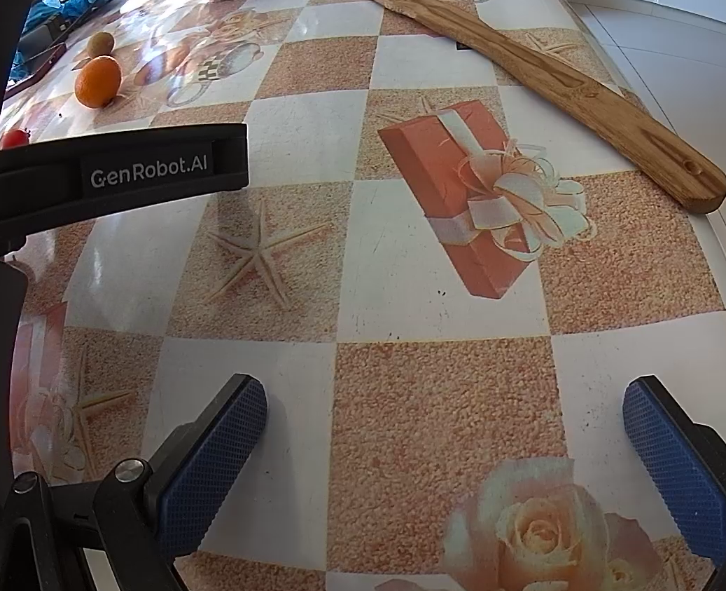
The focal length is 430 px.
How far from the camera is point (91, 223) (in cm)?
17.3

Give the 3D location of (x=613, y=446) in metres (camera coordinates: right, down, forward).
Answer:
(0.064, 0.042, 0.096)

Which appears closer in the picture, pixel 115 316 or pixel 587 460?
pixel 587 460

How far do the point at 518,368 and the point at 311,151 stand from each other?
0.120 m

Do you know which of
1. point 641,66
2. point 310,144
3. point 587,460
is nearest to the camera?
point 587,460

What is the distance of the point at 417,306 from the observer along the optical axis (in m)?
0.130

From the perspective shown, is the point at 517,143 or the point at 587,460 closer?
the point at 587,460

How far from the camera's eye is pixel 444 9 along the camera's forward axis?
216 millimetres

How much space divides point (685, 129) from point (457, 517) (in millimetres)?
1218

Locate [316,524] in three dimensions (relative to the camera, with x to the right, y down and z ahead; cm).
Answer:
(-1.4, 5.9, 10.1)

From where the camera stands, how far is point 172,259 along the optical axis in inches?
6.06

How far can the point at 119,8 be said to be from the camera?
0.382 m

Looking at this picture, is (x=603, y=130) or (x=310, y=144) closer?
(x=603, y=130)

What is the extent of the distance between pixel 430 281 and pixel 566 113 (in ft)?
0.351

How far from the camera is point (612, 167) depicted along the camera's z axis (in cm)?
14.3

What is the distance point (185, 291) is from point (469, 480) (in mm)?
111

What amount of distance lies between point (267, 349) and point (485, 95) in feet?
0.481

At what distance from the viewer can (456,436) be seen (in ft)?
0.354

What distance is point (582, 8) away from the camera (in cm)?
126.0

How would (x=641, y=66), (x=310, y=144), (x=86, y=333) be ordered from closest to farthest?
(x=86, y=333) < (x=310, y=144) < (x=641, y=66)

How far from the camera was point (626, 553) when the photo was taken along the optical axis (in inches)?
3.15

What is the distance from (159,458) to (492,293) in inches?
4.03

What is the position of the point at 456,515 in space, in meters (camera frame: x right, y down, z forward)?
(0.021, 0.056, 0.097)
